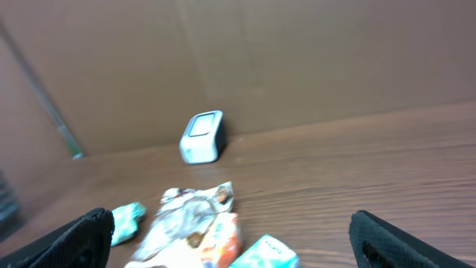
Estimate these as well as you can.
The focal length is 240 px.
Suppose the camera sits at the origin with axes x right, y down, z forward. Where, in inches, is the green packet? [1.5, 5.4, 10.7]
where is the white barcode scanner relative to the camera? answer as x, y, z in inches, using x right, y down, z forward. [-3.0, 0.5, 22.6]
